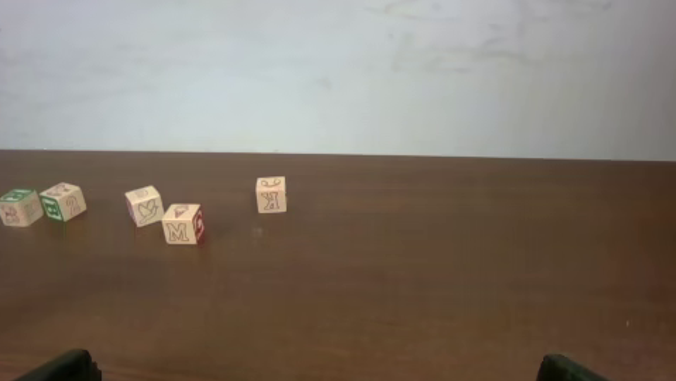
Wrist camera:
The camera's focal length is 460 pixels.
[request] Is it the surface at (251, 285) or the surface at (290, 192) that's closer to the camera?
[reply] I'd say the surface at (251, 285).
[request] Is it the surface at (127, 380) or the surface at (463, 83) that's closer to the camera?
[reply] I'd say the surface at (127, 380).
[request] Is it the surface at (661, 64) or the surface at (342, 328) that's closer to the camera?
[reply] I'd say the surface at (342, 328).
[request] From the camera, how far is the white wall at (332, 52) in centimetres?
[reply] Its depth is about 57.3 cm.
[request] Kindly provide the distance between the white wall at (332, 52) and the surface at (251, 285). I need it in centimetres.
[reply] 32.0 cm or so.
[request] Please tell me the depth of the surface at (9, 24) as seen from the camera. I need it in centimetres.
[reply] 58.9 cm from the camera.
[request] What is the Euclidean distance between the surface at (342, 328) and the surface at (463, 83) in centimetres?
[reply] My estimate is 36.5 cm.
